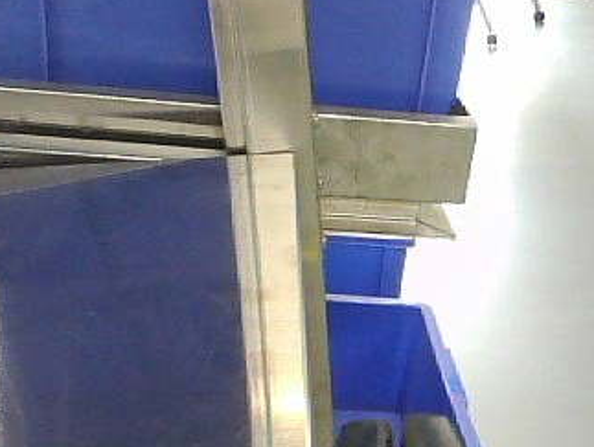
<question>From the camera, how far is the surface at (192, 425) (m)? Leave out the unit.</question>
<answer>0.375</answer>
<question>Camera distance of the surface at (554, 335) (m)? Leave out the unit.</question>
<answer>1.792</answer>
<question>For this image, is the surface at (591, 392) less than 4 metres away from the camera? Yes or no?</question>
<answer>Yes.</answer>
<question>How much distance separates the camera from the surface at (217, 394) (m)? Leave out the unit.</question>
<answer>0.393</answer>
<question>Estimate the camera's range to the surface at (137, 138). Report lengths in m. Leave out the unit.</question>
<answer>0.691</answer>
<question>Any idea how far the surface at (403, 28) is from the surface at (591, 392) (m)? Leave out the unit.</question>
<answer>1.099</answer>
